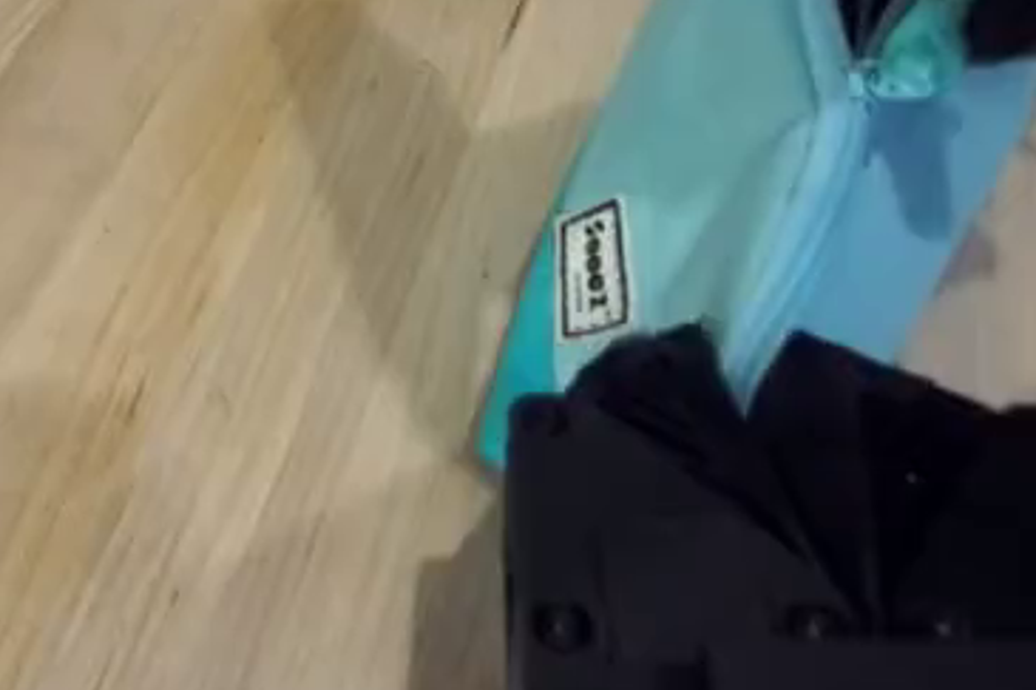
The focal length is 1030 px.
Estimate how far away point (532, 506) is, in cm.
13.7
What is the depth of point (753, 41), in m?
0.211
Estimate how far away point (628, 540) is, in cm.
13.0
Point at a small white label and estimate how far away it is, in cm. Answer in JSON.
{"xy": [588, 237], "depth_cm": 23.7}
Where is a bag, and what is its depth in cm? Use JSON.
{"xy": [770, 197], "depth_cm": 19.3}
